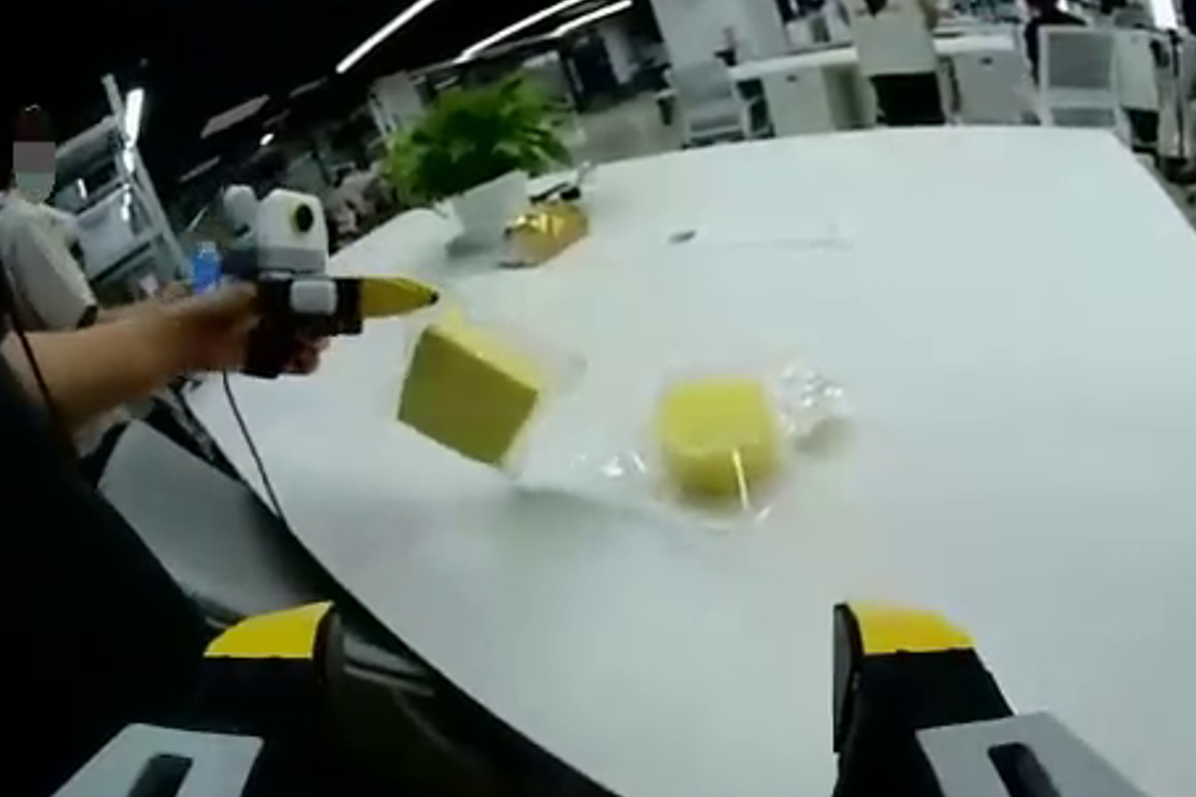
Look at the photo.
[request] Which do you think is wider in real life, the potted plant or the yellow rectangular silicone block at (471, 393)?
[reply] the potted plant
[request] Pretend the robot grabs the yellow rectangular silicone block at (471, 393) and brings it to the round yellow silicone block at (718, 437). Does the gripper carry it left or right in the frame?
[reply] right
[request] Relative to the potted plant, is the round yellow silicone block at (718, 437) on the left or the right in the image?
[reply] right
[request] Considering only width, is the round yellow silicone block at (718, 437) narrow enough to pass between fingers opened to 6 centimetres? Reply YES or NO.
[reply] NO
